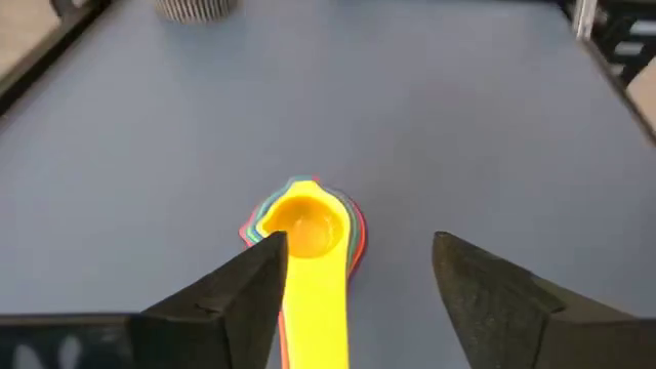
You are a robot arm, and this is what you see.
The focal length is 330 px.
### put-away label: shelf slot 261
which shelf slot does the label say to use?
the label says to use shelf slot 261.

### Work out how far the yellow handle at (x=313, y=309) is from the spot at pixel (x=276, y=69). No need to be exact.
roughly 32 cm

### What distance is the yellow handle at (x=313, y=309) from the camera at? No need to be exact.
roughly 20 cm

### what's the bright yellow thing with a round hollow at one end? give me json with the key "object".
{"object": "measuring spoon"}

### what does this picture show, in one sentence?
it shows a robot gripper's view of a nested set of colorful measuring spoons on a grey surface.

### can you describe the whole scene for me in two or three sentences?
a stack of colorful nested measuring spoons, with a yellow one on top, lies on a plain grey surface. two dark gripper fingers reach in from the bottom left and right. part of a round, ribbed object shows at the top edge, and there are some dark, blurry items in the top corners.

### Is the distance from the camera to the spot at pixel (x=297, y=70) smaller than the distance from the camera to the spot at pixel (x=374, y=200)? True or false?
false

